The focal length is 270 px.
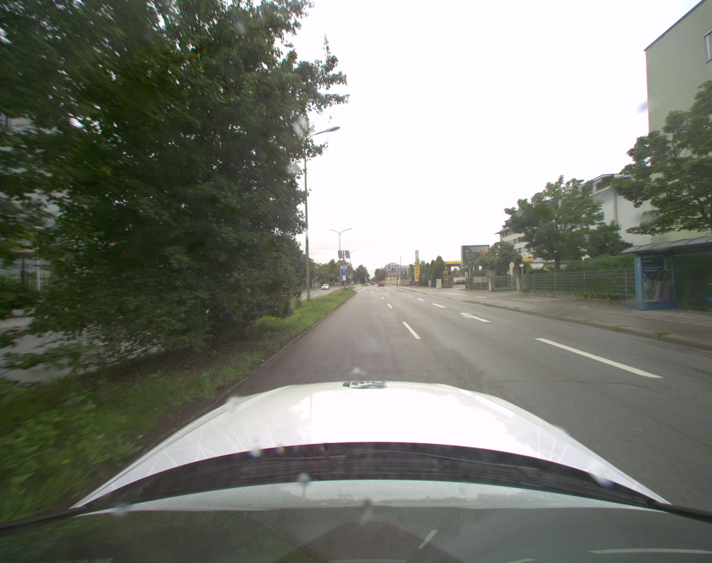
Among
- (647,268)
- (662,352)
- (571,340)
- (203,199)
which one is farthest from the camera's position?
(647,268)

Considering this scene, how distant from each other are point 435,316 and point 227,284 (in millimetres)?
9292

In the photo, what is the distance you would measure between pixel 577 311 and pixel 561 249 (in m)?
6.93

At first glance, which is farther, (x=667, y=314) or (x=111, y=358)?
(x=667, y=314)

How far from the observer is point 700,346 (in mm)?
6180

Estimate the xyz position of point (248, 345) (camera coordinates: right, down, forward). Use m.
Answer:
(-2.33, 1.33, 5.51)

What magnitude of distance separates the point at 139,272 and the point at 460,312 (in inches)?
502

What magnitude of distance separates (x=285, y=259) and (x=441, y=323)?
251 inches

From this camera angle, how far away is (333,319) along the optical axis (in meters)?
10.9

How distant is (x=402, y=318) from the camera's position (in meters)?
11.3

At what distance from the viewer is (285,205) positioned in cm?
573

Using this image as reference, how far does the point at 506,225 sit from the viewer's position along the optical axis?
20.1 meters

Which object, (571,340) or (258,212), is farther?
(571,340)

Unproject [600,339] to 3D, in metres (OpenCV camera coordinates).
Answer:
(6.39, 1.56, 7.11)

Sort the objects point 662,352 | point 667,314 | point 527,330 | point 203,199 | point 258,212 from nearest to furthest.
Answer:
point 203,199
point 258,212
point 662,352
point 527,330
point 667,314

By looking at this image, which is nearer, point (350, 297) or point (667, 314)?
point (667, 314)

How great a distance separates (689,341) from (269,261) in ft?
33.1

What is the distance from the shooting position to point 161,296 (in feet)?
12.4

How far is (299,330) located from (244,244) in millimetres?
3180

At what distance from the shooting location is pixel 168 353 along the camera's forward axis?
446cm

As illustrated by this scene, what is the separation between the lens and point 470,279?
3344cm

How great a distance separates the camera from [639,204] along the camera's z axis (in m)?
11.7

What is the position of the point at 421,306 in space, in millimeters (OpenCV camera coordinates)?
(3984, 1696, 17516)
